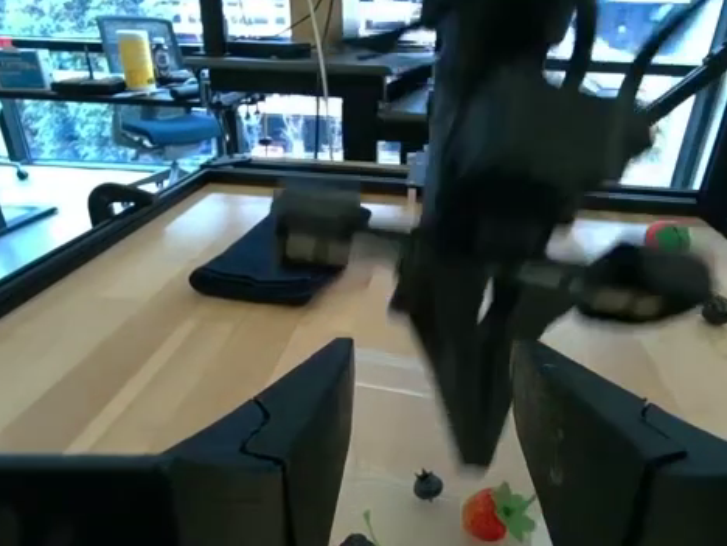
If the gripper moves 15 centimeters in the direction it points, is it still short of the strawberry at (x=494, y=511), or not? -> no
I'm aiming for the strawberry at (x=494, y=511): left or right from here? Answer in a sentence. -> The answer is right.
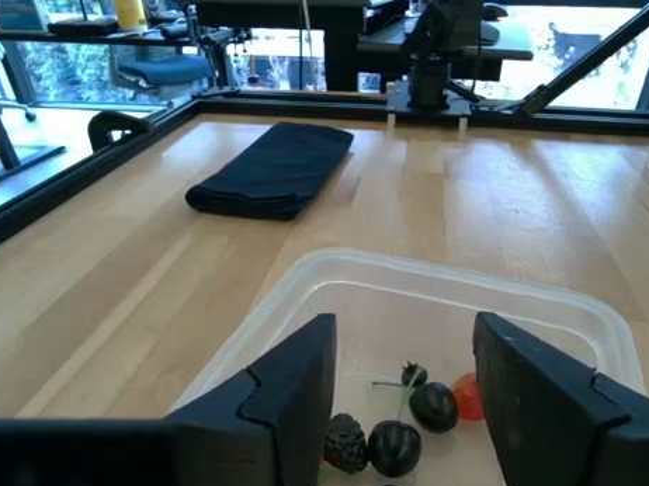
If the gripper moves 19 centimeters in the direction it points, is it still short of the small dark stemmed fruit at (x=433, y=401), or not? -> no
I'm aiming for the small dark stemmed fruit at (x=433, y=401): left or right from here? Answer in a sentence. -> The answer is right.
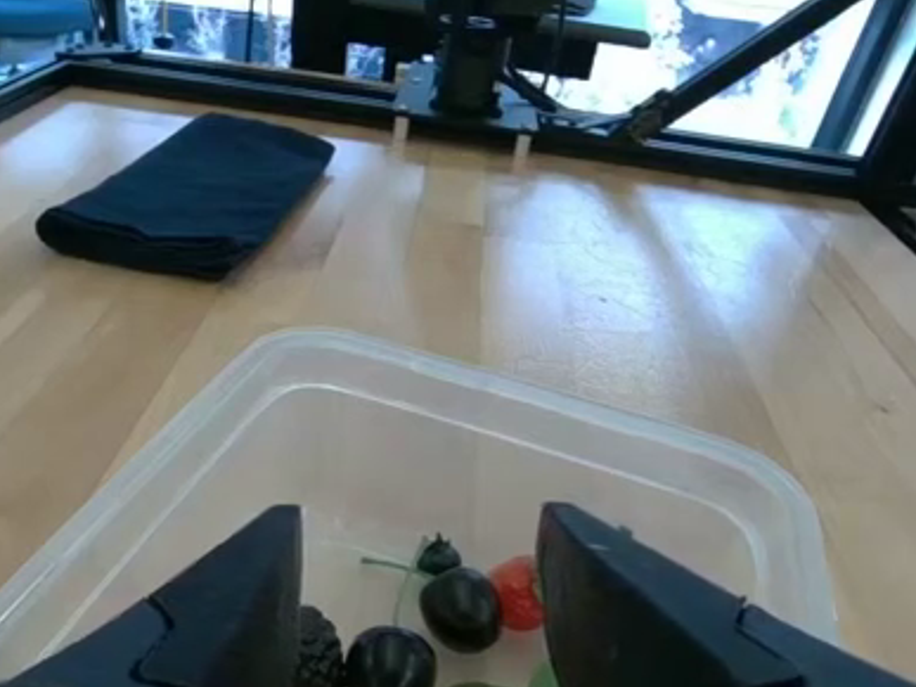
If the gripper moves 5.8 centimeters in the direction it points, is it still short of the dark berry at (x=318, y=659), or not? -> yes
I'm aiming for the red strawberry at (x=514, y=576): left or right from here? Answer in a sentence. -> The answer is right.
